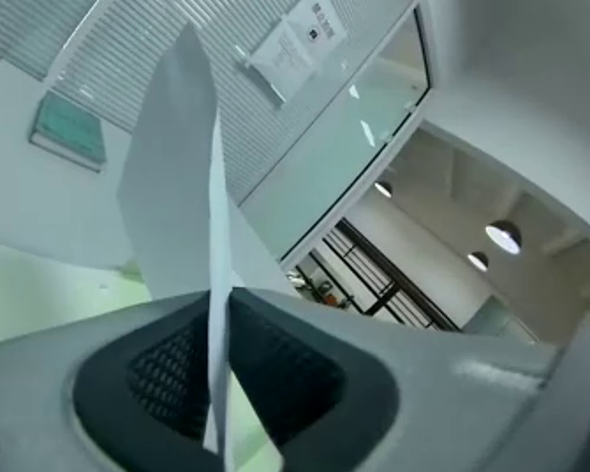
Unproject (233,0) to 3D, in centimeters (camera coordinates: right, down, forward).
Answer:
(-18.1, -80.5, 66.6)

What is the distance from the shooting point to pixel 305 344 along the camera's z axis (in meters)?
0.079

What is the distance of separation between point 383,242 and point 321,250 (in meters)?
1.774

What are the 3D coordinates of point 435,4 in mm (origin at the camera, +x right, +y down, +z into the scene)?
(1024, -1399, 1269)

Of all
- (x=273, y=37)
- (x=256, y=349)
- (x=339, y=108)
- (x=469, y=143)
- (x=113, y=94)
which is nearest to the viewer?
(x=256, y=349)

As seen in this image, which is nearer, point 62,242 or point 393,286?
point 62,242

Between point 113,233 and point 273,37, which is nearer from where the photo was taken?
point 113,233

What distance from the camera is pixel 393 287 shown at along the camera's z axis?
2101 mm

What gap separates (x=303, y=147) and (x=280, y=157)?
6.34 inches

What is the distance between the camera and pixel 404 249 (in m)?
4.653

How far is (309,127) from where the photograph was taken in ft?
4.437

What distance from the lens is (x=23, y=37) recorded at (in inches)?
13.88

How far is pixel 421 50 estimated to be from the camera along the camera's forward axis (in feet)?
5.249

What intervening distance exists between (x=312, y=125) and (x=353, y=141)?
545 millimetres

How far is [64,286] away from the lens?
26.2 cm

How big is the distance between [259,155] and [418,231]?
407.3 centimetres

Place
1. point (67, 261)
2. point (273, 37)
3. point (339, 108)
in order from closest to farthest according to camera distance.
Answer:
1. point (67, 261)
2. point (273, 37)
3. point (339, 108)

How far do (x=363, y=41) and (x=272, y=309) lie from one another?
5.056 ft

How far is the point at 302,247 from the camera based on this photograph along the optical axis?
2.176 m

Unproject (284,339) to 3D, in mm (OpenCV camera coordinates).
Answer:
(-3, 33, 87)

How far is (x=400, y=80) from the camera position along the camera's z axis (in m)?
1.683

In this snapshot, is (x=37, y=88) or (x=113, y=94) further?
(x=113, y=94)

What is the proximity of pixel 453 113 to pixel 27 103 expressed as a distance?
106.05 inches
